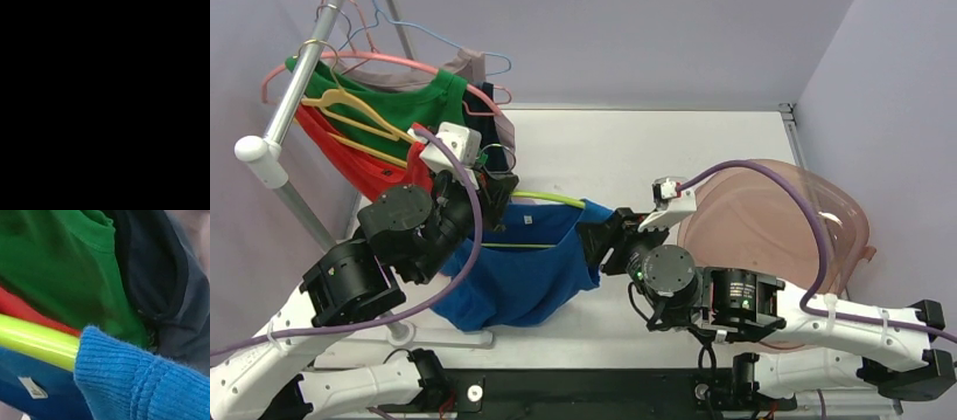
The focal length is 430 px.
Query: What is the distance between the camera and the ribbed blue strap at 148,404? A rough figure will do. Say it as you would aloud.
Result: twelve centimetres
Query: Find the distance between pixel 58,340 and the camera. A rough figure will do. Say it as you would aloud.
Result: fourteen centimetres
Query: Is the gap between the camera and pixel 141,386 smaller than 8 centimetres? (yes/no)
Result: no
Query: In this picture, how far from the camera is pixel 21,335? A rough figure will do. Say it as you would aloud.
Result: fifteen centimetres
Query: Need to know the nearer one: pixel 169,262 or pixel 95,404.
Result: pixel 95,404
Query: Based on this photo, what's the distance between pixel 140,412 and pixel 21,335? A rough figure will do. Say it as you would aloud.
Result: five centimetres
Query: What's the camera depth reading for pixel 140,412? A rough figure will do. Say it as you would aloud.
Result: twelve centimetres
